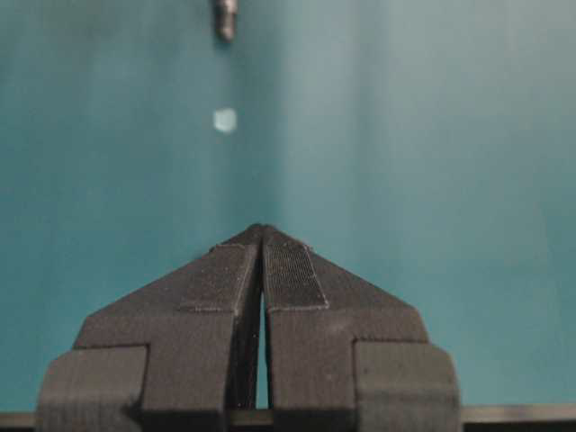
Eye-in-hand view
Point to the shaft, then give the depth in mm. Write "none" for anything that's not in the picture. Answer: (226,18), 347 mm
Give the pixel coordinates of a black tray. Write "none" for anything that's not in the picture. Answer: none
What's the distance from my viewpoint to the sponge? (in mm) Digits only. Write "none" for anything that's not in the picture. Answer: none
